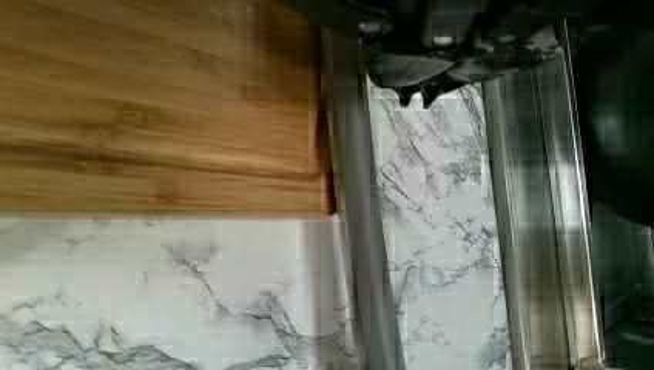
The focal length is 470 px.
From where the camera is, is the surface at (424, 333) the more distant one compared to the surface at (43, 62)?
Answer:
Yes
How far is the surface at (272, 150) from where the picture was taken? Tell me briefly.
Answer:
Estimated at 17.2 cm.
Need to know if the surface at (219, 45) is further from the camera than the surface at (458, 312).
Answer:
No
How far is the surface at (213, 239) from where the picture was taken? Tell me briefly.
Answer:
Estimated at 17.3 cm.
